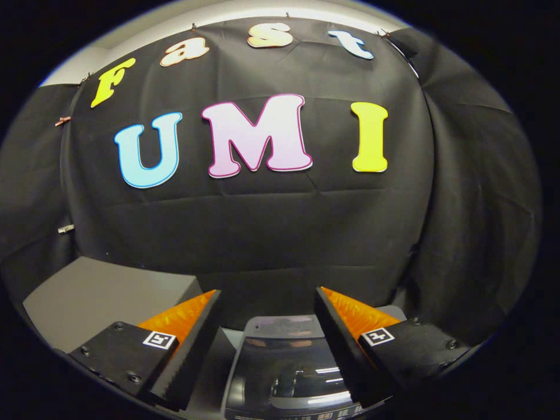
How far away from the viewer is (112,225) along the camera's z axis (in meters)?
0.665

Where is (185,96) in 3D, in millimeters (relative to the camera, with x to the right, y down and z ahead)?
(-358, -521, 555)

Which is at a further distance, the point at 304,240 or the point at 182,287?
the point at 304,240

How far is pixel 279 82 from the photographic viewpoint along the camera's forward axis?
55.9 centimetres

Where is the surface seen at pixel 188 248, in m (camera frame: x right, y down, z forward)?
(-0.385, 0.185, 0.723)

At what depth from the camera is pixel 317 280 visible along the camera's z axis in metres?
0.780

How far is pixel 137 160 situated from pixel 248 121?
1.607 ft

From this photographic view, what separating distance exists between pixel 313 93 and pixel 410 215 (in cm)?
69.7

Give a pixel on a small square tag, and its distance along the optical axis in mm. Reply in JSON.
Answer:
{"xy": [160, 339], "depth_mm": 54}

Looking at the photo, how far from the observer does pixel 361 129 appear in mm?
612

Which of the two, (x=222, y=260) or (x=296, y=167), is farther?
(x=222, y=260)

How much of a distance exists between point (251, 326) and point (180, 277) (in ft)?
0.842

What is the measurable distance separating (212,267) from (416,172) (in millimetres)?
1006

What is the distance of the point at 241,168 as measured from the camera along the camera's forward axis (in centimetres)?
64.9

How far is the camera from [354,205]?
27.06 inches

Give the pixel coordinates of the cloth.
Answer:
(233, 46)

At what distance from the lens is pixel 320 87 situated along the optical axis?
56.8 centimetres

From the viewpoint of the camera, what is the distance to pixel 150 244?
0.708 m
